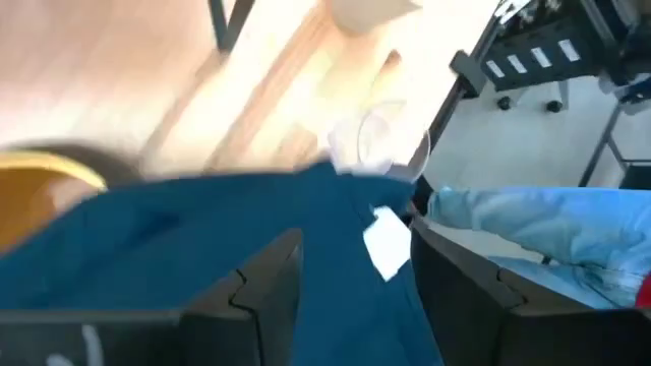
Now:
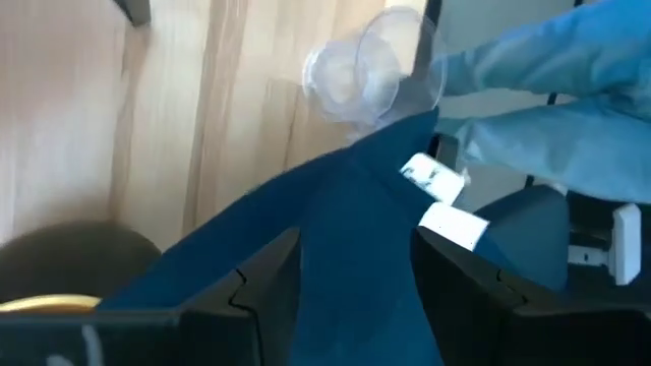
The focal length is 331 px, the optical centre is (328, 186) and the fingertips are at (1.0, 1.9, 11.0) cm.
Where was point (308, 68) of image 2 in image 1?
[326, 130]
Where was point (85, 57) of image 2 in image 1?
[176, 56]
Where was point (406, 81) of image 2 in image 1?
[399, 167]
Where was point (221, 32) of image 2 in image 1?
[274, 77]
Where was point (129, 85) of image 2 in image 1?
[193, 87]
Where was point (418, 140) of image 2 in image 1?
[389, 199]
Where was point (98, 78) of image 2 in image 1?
[174, 73]
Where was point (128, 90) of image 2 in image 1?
[190, 90]
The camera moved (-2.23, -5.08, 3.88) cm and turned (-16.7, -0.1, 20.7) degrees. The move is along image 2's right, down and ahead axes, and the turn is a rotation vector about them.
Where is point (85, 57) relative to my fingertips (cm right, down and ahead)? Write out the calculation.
Match in image 1: (176, 56)
Lens distortion: small
Corrected for the turn = (176, 56) rotated by (16.7, 0.1, -20.7) degrees = (94, 7)
Shift in y = 7 − 57 = -50 px
Pixels from centre = 7 − 186 = -179 px
Depth = (focal length × move down − pixels from centre × move ahead) ÷ shift = (331 × (-5.08) − (-179) × 3.88) ÷ (-50) = (-1681.48 − (-694.52)) ÷ (-50) = -986.96 ÷ (-50) = 19.7 cm
Right of the camera ≈ -14.6 cm
Down from the camera ≈ -7.8 cm
Offset = (right, down, depth) − fingertips = (-14.6, -7.8, 19.7) − (1.0, 1.9, 11.0) = (-15.6, -9.7, 8.7) cm
Between the fingers? no
